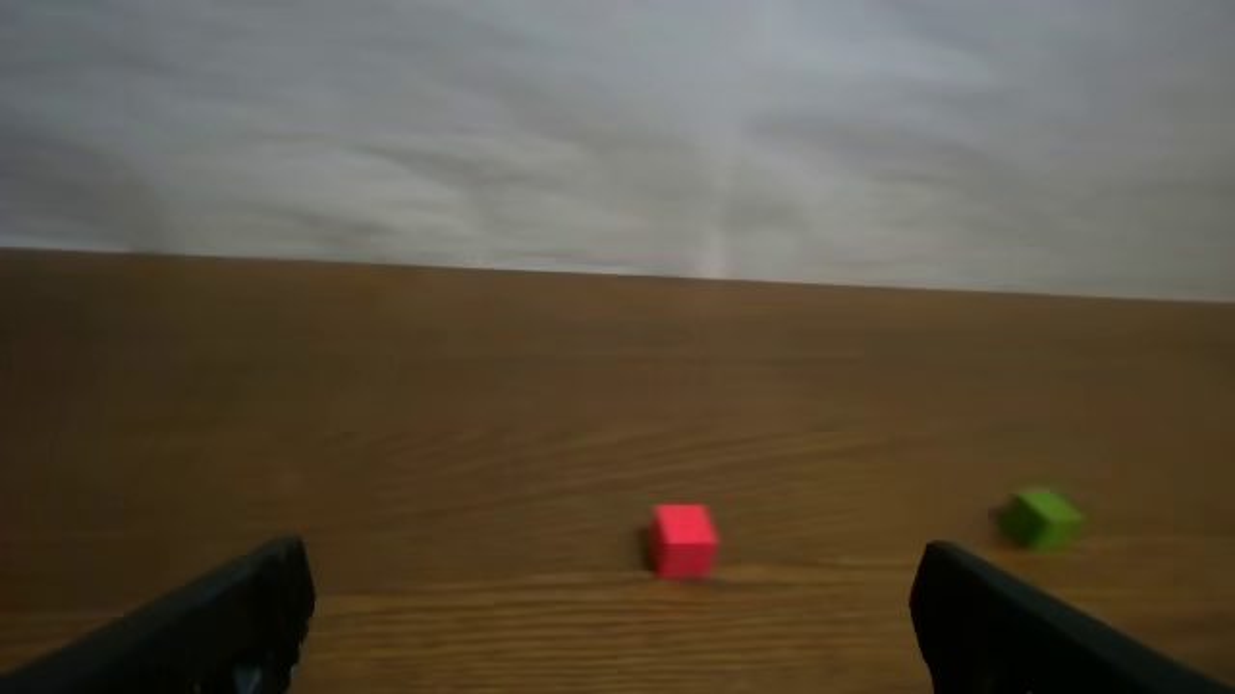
A grasp on the red cube located at (684, 533) requires a jaw opening of about 1.2 inches.
The red cube located at (684, 533) and the green cube located at (1039, 519) differ in depth, and the closer of them is the red cube.
